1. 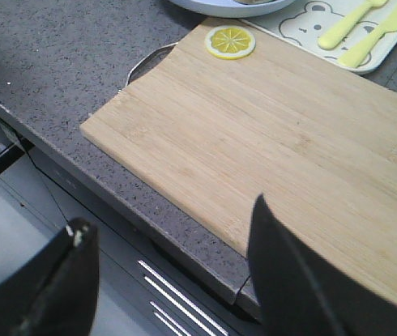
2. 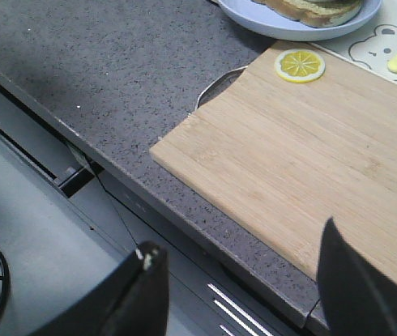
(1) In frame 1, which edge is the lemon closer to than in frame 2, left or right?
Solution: Left
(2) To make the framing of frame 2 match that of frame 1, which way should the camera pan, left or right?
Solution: Right
